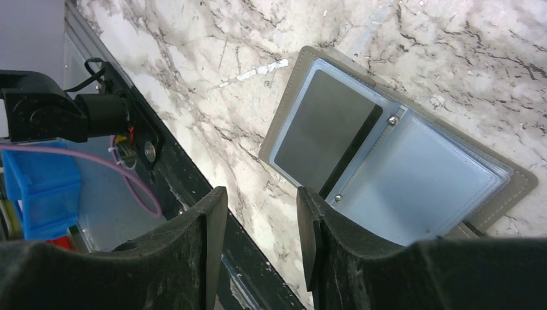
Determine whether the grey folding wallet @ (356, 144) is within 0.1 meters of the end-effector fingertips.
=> yes
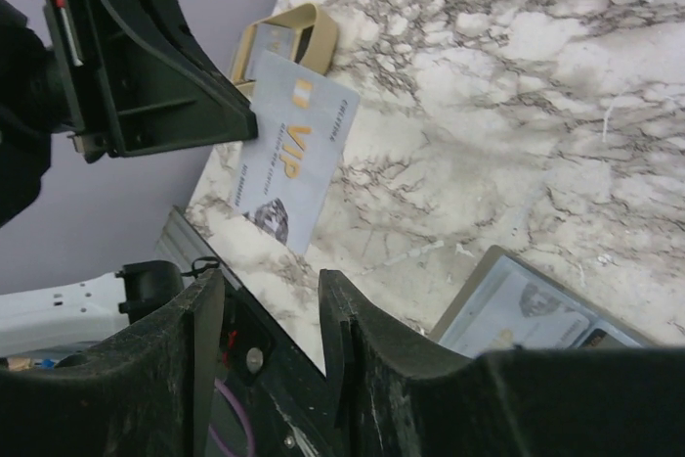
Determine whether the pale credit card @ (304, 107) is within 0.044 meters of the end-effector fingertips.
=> no
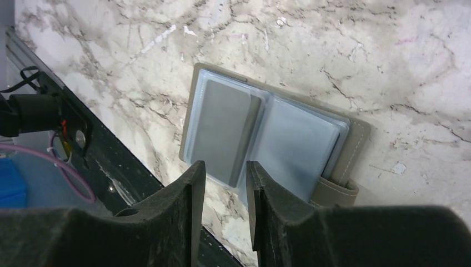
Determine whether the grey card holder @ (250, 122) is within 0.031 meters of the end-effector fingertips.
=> no
